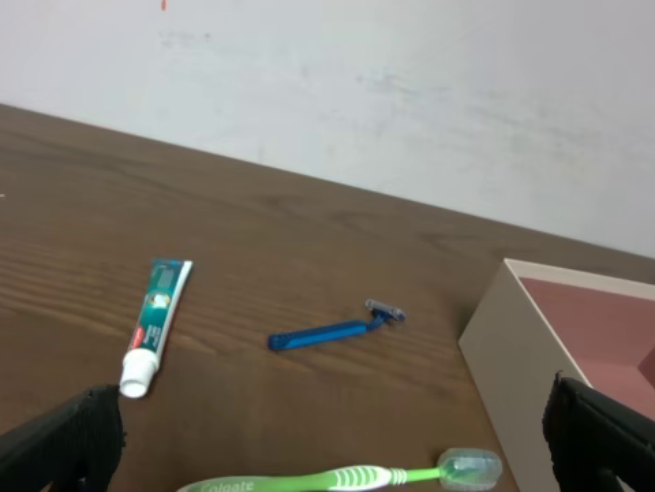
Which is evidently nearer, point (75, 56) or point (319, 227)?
point (319, 227)

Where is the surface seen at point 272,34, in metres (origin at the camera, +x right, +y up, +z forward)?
(-0.065, 0.249, 0.522)

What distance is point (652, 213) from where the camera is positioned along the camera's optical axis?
2.111ft

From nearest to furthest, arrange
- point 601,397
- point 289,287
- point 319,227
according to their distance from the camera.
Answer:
point 601,397 → point 289,287 → point 319,227

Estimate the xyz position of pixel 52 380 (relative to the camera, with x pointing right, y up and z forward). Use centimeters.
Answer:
(-16.7, -8.2, 26.5)

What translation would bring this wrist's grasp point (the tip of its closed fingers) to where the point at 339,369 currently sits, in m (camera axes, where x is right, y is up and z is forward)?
(0.010, -0.058, 0.235)

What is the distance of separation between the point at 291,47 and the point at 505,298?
0.385m

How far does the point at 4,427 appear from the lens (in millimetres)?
236

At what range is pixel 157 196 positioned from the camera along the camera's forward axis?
0.474 metres

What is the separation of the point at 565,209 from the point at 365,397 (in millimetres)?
485

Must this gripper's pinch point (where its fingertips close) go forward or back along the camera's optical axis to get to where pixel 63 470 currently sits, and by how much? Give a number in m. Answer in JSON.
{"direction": "back", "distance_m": 0.022}

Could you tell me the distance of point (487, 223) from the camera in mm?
636

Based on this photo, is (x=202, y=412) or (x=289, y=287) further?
(x=289, y=287)

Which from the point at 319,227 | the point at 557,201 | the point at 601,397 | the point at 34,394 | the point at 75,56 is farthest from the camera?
the point at 557,201

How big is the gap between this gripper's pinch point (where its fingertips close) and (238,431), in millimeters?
197

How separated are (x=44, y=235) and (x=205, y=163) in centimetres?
23.6

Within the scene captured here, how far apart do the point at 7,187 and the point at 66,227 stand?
88 mm

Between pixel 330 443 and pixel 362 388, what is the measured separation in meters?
0.054

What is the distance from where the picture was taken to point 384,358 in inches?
13.87

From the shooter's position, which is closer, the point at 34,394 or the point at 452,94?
the point at 34,394

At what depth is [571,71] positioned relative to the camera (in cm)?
53.9

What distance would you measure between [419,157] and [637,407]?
372 mm

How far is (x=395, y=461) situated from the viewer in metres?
0.278

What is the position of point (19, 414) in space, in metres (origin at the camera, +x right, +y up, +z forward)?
(-0.171, -0.094, 0.243)

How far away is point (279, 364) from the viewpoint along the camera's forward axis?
0.321 m

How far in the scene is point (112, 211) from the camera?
1.412 ft

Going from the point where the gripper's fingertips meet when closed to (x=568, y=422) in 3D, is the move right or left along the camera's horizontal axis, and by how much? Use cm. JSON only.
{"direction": "right", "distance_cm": 4.9}
